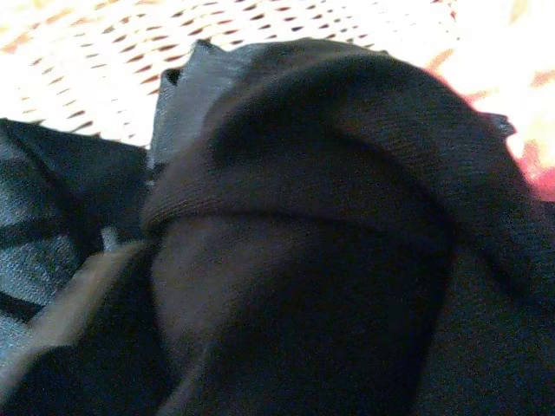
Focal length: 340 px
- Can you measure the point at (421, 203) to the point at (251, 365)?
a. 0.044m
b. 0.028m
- a
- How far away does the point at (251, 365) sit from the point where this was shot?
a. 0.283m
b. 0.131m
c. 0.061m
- c
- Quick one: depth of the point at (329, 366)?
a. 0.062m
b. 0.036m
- a
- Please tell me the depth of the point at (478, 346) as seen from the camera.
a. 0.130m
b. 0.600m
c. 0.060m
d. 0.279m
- c
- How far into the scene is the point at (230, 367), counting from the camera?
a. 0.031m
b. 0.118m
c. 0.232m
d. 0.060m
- d
